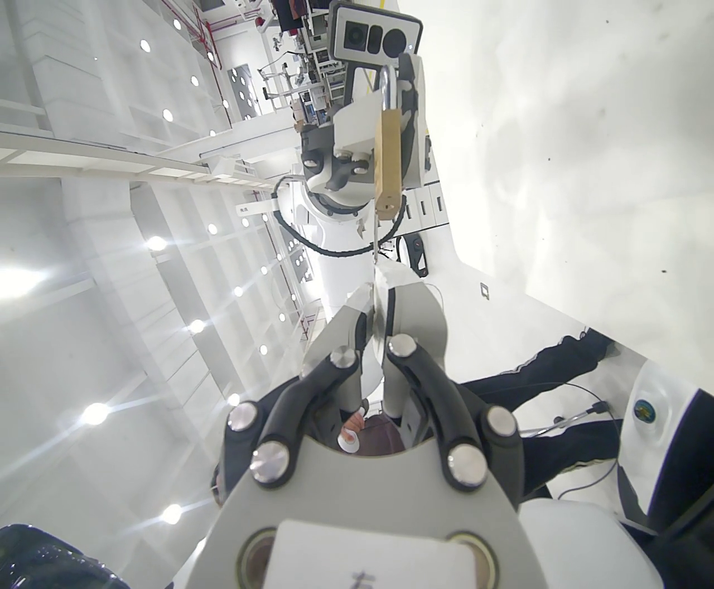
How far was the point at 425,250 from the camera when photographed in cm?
341.6

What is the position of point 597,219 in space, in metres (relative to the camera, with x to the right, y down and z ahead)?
(0.217, -0.058, 0.242)

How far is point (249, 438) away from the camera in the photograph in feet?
0.244

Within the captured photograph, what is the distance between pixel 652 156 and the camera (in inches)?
6.94

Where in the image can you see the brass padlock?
[388, 162]

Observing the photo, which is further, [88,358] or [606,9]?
[88,358]

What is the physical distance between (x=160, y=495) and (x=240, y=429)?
4.972 m

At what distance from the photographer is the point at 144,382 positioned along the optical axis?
12.018ft

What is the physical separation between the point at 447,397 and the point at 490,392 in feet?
3.831

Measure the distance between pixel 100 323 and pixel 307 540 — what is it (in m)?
4.770

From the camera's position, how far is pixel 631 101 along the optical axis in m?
0.177

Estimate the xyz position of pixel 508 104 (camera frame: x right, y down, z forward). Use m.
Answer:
(0.174, -0.213, 0.314)

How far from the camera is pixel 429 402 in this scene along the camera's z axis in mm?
80

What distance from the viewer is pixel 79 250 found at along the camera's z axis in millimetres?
3061

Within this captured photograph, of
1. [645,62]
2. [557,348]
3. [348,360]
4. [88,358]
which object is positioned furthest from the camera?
[88,358]

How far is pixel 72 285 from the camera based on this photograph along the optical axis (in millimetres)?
2932

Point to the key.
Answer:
(375, 245)

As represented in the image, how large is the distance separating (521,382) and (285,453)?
125.2cm

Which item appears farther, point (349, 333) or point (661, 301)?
point (661, 301)
